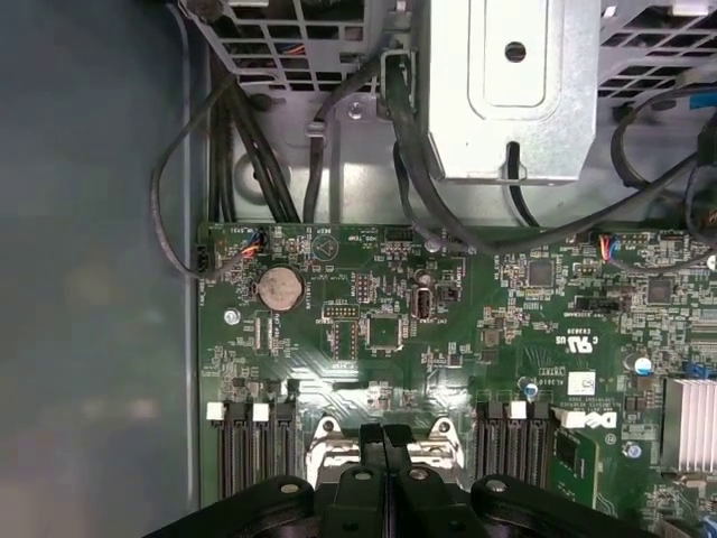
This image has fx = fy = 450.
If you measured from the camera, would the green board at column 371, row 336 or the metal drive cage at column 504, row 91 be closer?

metal drive cage

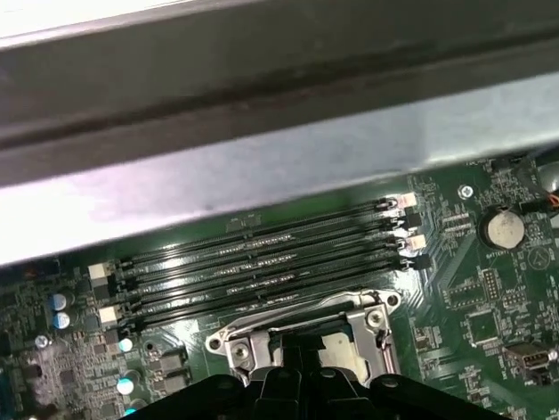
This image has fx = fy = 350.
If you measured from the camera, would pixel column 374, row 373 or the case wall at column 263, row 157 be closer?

case wall at column 263, row 157

